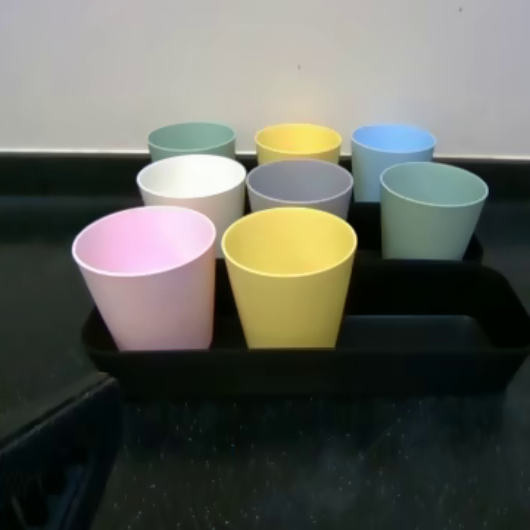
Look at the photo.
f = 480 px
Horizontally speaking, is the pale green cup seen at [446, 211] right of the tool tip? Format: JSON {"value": true}
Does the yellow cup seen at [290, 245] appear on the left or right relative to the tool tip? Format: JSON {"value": "left"}
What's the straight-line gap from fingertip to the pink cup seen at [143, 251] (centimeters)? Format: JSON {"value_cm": 21.4}
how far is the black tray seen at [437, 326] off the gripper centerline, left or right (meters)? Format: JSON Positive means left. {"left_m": -0.067}
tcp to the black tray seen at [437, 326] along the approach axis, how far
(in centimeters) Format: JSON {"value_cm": 21.7}
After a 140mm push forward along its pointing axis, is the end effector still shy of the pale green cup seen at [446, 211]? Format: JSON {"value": true}
